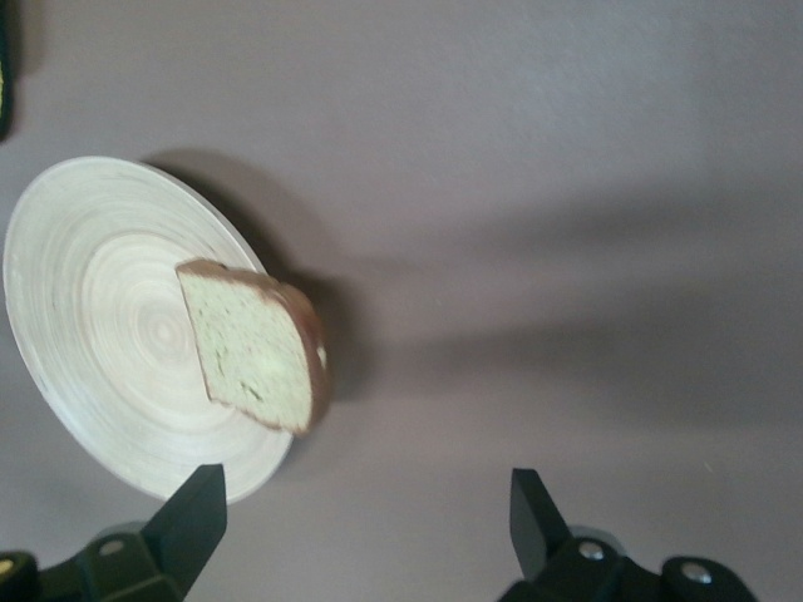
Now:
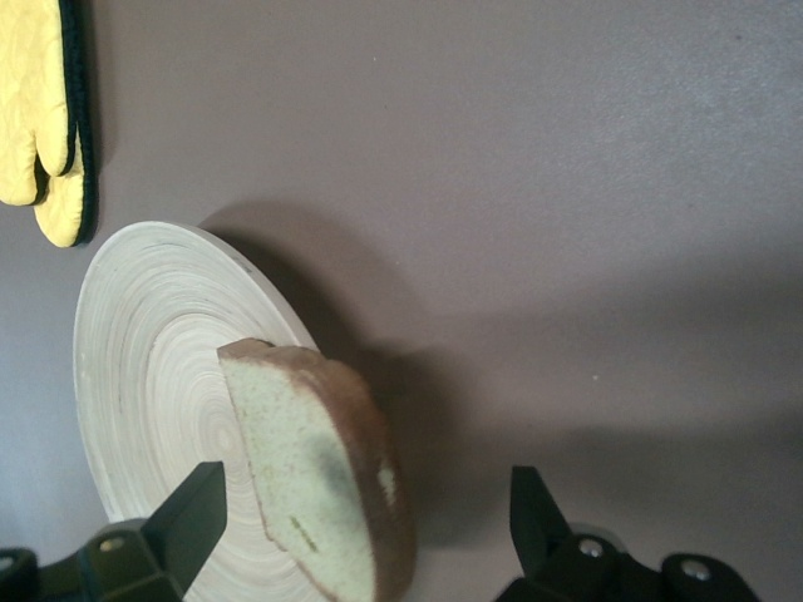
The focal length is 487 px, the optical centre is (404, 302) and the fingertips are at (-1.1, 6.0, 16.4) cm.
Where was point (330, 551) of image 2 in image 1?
[276, 397]
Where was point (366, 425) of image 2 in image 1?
[312, 325]
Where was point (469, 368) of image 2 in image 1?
[375, 289]
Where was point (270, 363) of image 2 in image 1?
[240, 282]
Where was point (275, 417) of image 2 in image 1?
[238, 316]
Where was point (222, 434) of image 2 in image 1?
[163, 328]
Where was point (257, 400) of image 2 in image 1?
[220, 305]
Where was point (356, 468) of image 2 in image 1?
[306, 349]
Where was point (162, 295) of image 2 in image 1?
[109, 213]
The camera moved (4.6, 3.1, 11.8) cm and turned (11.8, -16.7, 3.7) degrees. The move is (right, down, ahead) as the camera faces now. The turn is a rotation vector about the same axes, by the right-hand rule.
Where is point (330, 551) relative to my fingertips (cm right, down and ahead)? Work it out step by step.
Same point in image 1: (276, 397)
Lens distortion: small
Without the rotation = (276, 397) rotated by (-11.8, 16.7, -3.7) degrees = (428, 507)
Disparity in x = 428 − 330 = 98 px
Pixels from centre = 428 − 404 = 24 px
Depth = (focal length × move right − pixels from centre × move ahead) / disparity = (487 × 4.6 − 24 × 11.8) / 98 = (2240.2 − 283.2) / 98 = 1957 / 98 = 20.0 cm
Right of the camera = (x − centre x) × depth / focal length = (330 − 404) × 20.0 / 487 = -3.0 cm
Down from the camera = (y − centre y) × depth / focal length = (551 − 302) × 20.0 / 487 = 10.2 cm
From the fingertips = (right, down, depth) − fingertips = (-3.0, 10.2, 20.0) − (-1.1, 6.0, 16.4) = (-1.9, 4.2, 3.6) cm
If I closed now, would that point be between the fingertips? no
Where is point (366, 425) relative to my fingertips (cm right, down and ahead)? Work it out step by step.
Same point in image 1: (312, 325)
Lens distortion: small
Without the rotation = (312, 325) rotated by (-11.8, 16.7, -3.7) degrees = (460, 429)
Disparity in x = 460 − 366 = 94 px
Pixels from centre = 460 − 404 = 56 px
Depth = (focal length × move right − pixels from centre × move ahead) / disparity = (487 × 4.6 − 56 × 11.8) / 94 = (2240.2 − 660.8) / 94 = 1579.4 / 94 = 16.8 cm
Right of the camera = (x − centre x) × depth / focal length = (366 − 404) × 16.8 / 487 = -1.3 cm
Down from the camera = (y − centre y) × depth / focal length = (425 − 302) × 16.8 / 487 = 4.2 cm
From the fingertips = (right, down, depth) − fingertips = (-1.3, 4.2, 16.8) − (-1.1, 6.0, 16.4) = (-0.2, -1.8, 0.4) cm
If I closed now, would that point be between the fingertips? maybe
